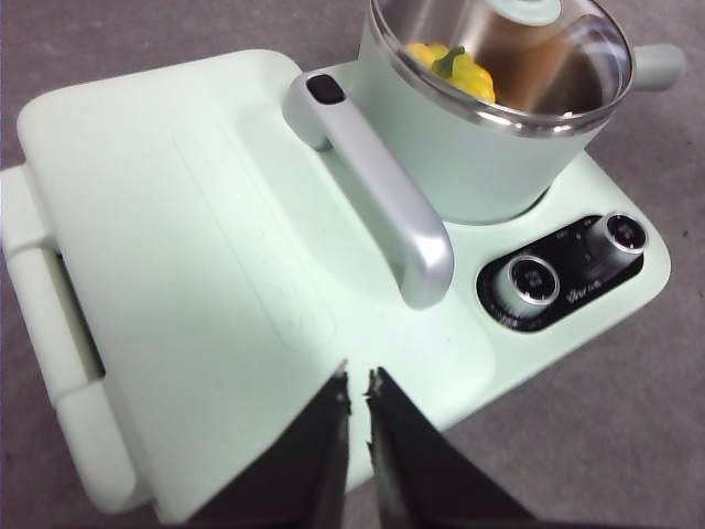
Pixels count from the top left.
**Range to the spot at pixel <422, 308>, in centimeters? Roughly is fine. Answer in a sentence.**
The z-distance from the camera to the spot at pixel <422, 308> is 25 centimeters.

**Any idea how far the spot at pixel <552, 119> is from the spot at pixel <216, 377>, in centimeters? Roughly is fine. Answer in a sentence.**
The segment joining the spot at pixel <552, 119> and the spot at pixel <216, 377> has a length of 20 centimeters.

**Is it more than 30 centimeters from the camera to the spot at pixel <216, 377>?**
No.

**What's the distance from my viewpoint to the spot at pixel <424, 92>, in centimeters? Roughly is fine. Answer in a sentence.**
The range from the camera to the spot at pixel <424, 92> is 26 centimeters.

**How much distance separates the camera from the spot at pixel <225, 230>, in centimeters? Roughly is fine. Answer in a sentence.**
From the lens, the spot at pixel <225, 230> is about 25 centimeters away.

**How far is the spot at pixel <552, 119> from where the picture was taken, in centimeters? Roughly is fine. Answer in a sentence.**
From the viewpoint of this photo, the spot at pixel <552, 119> is 25 centimeters away.

